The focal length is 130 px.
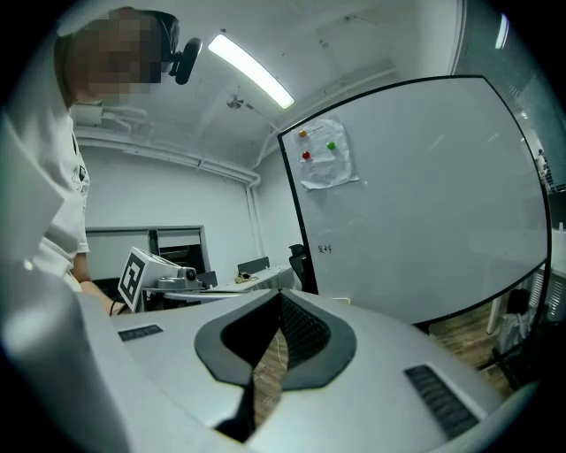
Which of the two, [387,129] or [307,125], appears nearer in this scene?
[387,129]

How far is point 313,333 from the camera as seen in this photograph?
0.062 meters

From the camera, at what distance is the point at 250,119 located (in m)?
2.077

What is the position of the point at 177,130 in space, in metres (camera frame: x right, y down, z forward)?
(-1.814, -1.632, 1.654)

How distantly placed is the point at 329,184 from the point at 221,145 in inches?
114.19

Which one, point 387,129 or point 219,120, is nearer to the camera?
point 387,129

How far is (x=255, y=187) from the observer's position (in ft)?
10.279

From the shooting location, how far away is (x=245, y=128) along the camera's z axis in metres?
2.262

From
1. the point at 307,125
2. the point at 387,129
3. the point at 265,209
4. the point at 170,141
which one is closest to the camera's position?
the point at 387,129

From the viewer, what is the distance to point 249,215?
296.5cm

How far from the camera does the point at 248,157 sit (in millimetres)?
3013

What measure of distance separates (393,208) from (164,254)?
8.126 feet

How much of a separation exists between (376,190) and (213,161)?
245.3cm

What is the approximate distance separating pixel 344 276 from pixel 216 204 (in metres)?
2.490

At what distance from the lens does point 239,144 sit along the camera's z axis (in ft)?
8.562

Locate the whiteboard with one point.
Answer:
[416,203]

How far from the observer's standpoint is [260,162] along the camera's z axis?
3062mm

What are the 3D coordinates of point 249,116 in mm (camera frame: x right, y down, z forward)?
(-602, -1994, 2015)
